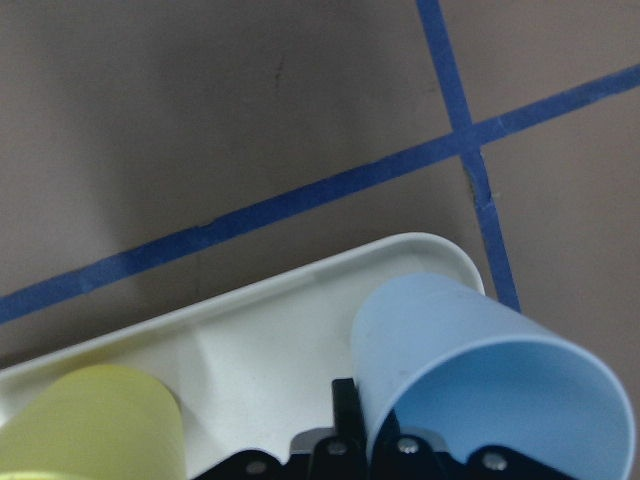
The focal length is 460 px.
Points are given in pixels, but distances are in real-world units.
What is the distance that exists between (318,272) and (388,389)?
0.269ft

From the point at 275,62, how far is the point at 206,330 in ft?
0.372

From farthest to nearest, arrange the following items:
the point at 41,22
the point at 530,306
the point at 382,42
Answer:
1. the point at 530,306
2. the point at 382,42
3. the point at 41,22

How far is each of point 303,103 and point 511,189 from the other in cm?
10.5

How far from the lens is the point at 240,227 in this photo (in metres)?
0.193

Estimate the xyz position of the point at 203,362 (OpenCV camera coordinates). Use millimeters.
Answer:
(-51, 51, 197)

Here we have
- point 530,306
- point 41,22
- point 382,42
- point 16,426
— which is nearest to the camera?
point 16,426

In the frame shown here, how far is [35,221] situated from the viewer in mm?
176

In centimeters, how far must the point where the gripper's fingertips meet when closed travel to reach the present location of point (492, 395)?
5.4

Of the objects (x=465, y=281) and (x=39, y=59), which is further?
(x=465, y=281)

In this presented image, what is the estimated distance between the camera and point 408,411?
18.2cm

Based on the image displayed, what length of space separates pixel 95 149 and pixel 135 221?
3.1 centimetres

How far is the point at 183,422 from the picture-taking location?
0.199 meters

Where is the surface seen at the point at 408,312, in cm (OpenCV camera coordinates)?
(2.8, 2.3, 15.3)

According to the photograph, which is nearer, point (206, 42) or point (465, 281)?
point (206, 42)

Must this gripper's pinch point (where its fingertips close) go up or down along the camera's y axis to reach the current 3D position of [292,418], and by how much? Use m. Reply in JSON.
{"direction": "down", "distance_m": 0.022}

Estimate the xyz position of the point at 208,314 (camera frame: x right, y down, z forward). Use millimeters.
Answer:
(-48, 30, 194)

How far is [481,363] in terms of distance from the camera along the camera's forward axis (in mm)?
182

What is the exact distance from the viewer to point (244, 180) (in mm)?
190

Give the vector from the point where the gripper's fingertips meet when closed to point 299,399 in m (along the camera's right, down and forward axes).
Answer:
(-0.023, 0.013, 0.048)

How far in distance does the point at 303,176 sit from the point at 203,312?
7.1cm

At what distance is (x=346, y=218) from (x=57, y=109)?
120 millimetres

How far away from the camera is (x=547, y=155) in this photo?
0.715 ft

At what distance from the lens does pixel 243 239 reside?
194 mm

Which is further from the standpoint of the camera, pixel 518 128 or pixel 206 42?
pixel 518 128

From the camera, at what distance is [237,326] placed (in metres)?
0.197

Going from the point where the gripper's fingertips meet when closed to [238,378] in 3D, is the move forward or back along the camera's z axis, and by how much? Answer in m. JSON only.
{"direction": "forward", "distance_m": 0.041}
